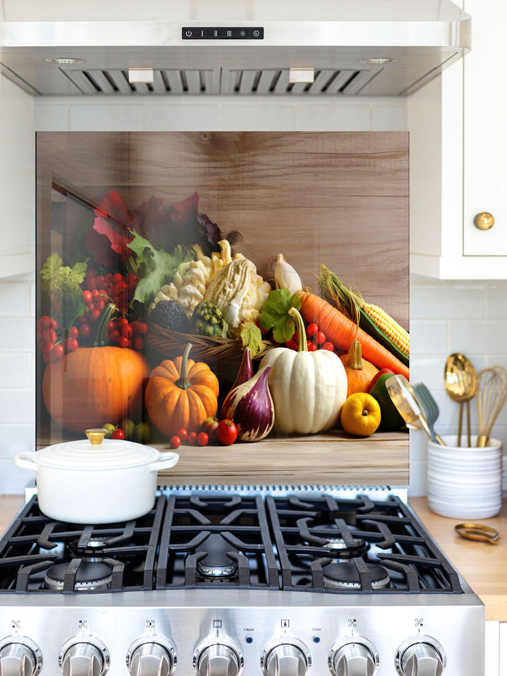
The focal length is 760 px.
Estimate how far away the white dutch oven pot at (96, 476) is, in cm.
162.4
